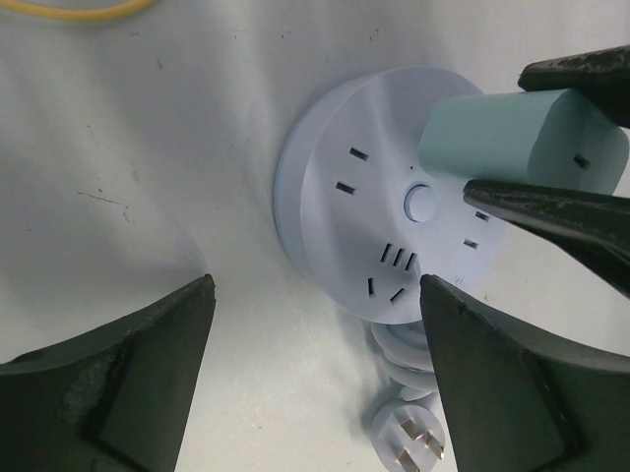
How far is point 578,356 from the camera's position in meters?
0.071

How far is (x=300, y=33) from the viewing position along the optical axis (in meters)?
0.144

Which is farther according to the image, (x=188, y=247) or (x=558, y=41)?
(x=558, y=41)

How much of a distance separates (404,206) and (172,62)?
0.318 ft

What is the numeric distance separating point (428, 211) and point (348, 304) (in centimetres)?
4.8

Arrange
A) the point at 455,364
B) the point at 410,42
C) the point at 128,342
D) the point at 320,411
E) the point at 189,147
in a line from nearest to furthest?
the point at 128,342
the point at 455,364
the point at 189,147
the point at 410,42
the point at 320,411

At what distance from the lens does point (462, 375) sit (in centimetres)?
10.4

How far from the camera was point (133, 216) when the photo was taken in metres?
0.137

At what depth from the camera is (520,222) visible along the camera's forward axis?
103 millimetres

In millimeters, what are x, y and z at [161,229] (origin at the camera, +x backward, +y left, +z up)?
(-142, 58, 3)

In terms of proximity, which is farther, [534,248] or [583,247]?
[534,248]

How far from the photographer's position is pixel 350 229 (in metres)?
0.142

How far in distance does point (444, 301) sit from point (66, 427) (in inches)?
3.89

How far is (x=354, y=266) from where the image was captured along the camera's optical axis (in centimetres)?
14.6

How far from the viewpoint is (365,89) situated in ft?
0.439

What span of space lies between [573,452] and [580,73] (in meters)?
0.085

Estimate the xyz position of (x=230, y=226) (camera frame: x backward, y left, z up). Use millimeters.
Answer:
(-152, 35, 5)

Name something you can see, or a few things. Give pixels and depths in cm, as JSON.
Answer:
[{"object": "round pale-blue socket hub", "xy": [384, 217], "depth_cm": 14.6}, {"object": "plug", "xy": [402, 436], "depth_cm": 19.2}]
